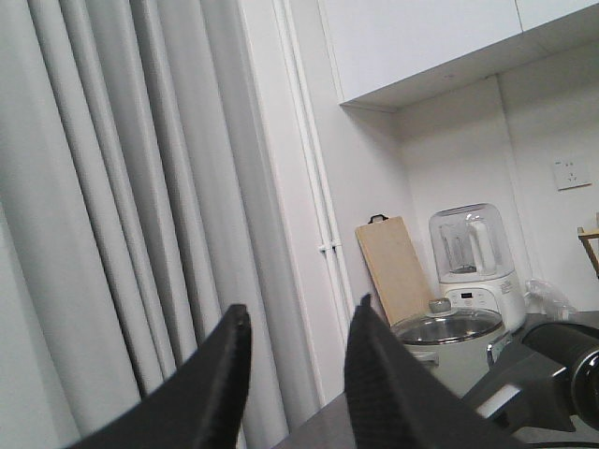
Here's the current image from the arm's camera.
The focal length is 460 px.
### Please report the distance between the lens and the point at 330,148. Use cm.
Approximately 127.5 centimetres

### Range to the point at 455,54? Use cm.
Approximately 118.5 centimetres

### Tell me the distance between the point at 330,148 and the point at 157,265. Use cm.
Approximately 62.5 centimetres

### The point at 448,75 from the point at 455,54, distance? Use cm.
Approximately 14.7 centimetres

